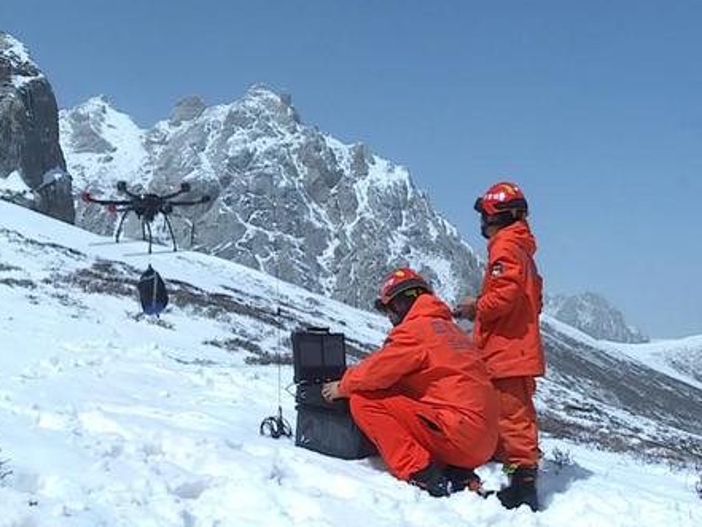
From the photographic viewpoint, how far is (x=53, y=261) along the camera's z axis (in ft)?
97.7

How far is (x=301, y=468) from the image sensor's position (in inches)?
277

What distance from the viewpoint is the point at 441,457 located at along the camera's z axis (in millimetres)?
7014

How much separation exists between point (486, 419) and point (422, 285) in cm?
135

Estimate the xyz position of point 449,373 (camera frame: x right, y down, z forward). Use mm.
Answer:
(836, 937, 6989)

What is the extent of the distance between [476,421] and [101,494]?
3.13 metres

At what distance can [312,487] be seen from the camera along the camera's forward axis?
665 centimetres

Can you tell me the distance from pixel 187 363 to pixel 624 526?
8.84 metres

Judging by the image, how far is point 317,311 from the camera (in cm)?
4786

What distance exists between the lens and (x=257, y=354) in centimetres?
1854

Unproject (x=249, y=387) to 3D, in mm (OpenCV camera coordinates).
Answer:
(-1500, 1829, 11812)

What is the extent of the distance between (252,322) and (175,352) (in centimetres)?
1150

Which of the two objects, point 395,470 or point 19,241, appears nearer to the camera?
point 395,470

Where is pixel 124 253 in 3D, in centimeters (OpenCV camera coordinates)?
(-1241, -51, 4347)

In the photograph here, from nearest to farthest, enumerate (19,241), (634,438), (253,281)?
(634,438) → (19,241) → (253,281)

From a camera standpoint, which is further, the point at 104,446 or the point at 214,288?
the point at 214,288

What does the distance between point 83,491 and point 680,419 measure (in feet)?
260

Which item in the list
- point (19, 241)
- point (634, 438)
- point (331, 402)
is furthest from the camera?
point (19, 241)

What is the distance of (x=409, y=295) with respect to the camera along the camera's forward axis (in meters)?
7.52

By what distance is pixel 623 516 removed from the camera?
22.3 ft

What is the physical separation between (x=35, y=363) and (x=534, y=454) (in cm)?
706

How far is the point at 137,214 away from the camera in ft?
123

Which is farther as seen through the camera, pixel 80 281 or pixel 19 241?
pixel 19 241
